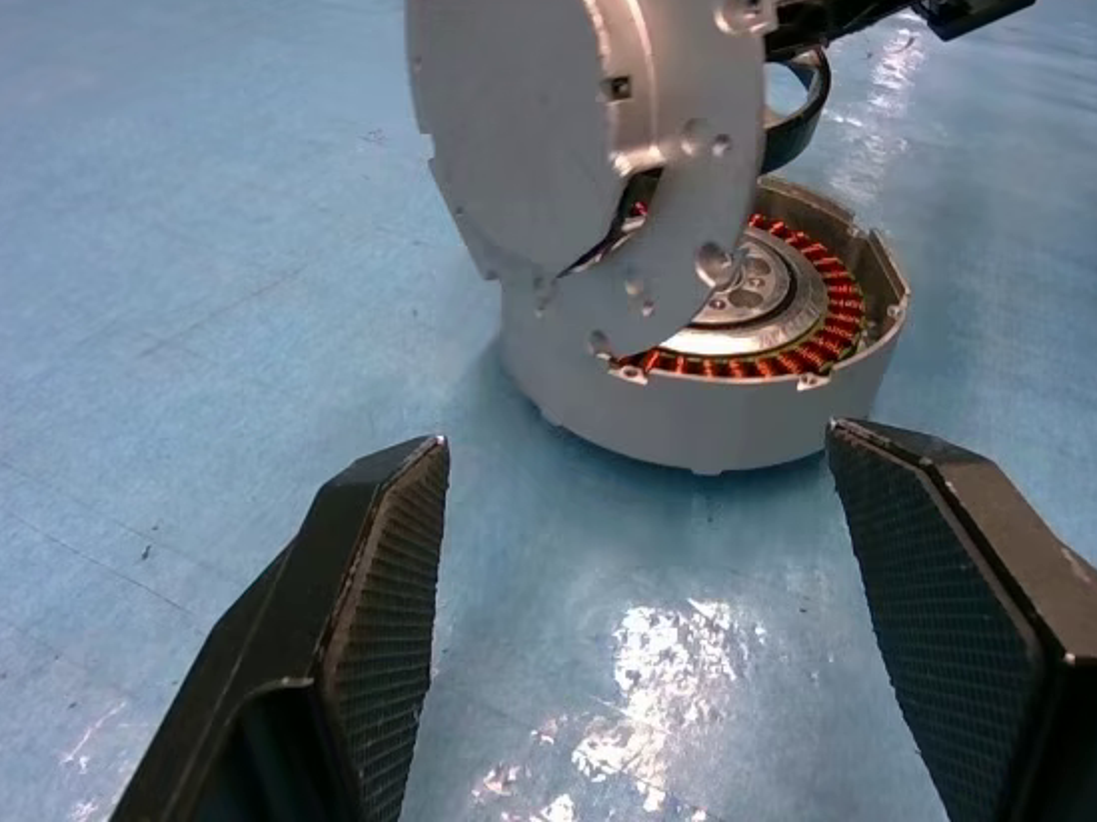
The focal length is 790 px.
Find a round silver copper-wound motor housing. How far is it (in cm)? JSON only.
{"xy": [784, 353], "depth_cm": 15.7}
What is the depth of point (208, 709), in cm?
6.1
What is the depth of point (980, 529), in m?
0.071
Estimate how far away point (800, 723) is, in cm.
13.3
